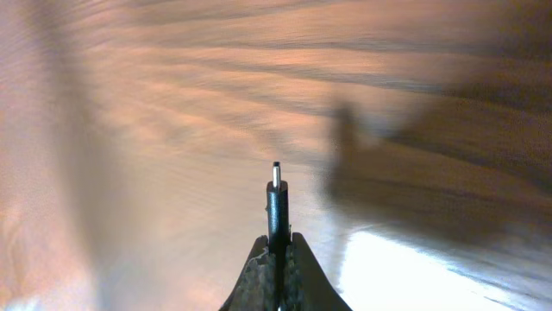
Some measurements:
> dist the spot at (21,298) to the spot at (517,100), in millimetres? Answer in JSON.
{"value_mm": 965}
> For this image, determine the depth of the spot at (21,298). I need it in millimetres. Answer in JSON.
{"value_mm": 667}
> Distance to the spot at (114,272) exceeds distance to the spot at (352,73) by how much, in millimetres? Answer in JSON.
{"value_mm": 177}
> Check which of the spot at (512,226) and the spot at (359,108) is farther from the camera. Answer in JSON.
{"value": "spot at (359,108)"}
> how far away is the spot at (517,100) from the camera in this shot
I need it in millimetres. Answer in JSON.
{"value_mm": 75}
